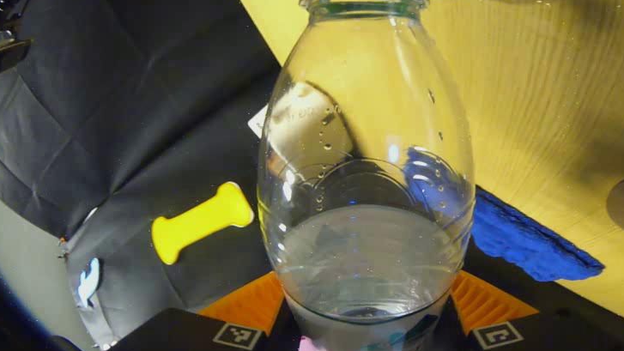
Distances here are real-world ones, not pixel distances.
- How distant is point column 194, row 125 from point column 493, row 20?
- 68.4 cm
- Determine whether point column 575, row 202 is positioned at a distance of less than 8 cm from the camera.
- no
- distance camera point column 436, row 175
- 7.0 cm
